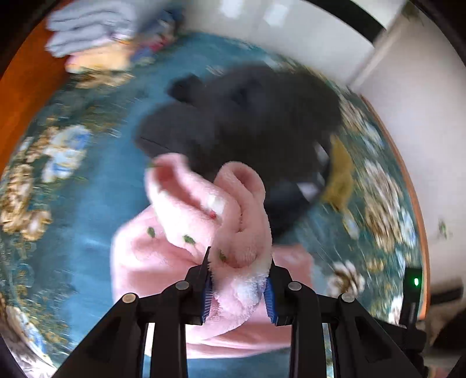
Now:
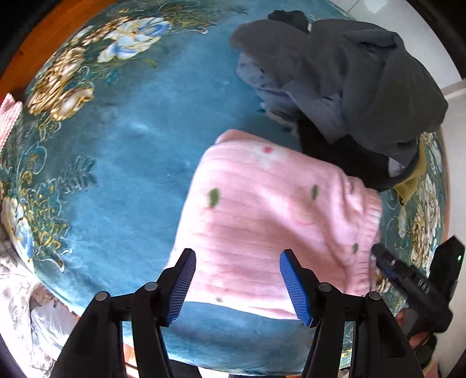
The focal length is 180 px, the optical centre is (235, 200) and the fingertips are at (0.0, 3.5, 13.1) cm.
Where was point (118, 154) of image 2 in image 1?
[84, 267]
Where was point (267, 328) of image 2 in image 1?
[243, 366]
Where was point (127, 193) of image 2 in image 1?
[101, 295]
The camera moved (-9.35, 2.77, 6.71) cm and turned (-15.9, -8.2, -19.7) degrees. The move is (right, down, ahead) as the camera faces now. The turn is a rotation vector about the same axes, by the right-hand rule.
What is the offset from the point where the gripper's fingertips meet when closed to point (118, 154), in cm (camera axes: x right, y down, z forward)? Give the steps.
In image 1: (84, 267)
Lens distortion: too large to triangulate
Estimated depth ≈ 23.9 cm
Right of the camera ≈ -19.1 cm
Down from the camera ≈ -7.5 cm
Offset = (right, down, depth) - fingertips = (-19.1, -7.5, 23.9) - (0.0, 3.5, 13.1) = (-19.1, -11.0, 10.8) cm
Is that point where the fingertips would close? no
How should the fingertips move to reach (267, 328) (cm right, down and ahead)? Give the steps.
In image 1: (243, 366)
Lens distortion: too large to triangulate
Estimated depth ≈ 25.7 cm
Right of the camera ≈ 5.6 cm
Down from the camera ≈ 22.8 cm
Offset = (right, down, depth) - fingertips = (5.6, 22.8, 25.7) - (0.0, 3.5, 13.1) = (5.6, 19.3, 12.6) cm
Is that point where the fingertips would close? no
